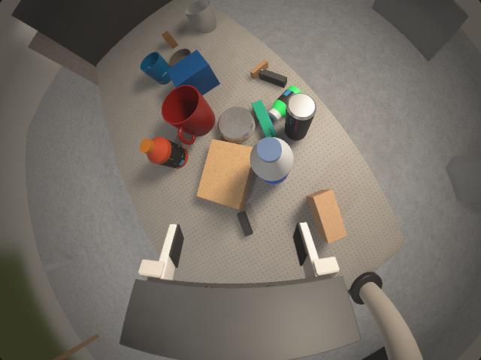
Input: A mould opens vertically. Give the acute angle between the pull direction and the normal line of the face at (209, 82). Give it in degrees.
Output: 90°
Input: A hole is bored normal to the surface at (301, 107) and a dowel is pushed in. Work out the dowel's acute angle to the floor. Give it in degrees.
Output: 90°
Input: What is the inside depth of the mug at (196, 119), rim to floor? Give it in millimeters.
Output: 109 mm
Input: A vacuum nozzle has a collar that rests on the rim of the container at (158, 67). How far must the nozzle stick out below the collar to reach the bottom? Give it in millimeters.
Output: 95 mm
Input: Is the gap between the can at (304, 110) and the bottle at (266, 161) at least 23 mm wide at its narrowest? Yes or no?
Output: yes
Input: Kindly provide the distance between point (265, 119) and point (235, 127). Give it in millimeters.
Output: 70 mm
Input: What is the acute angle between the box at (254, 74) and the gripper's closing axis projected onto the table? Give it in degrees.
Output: 44°
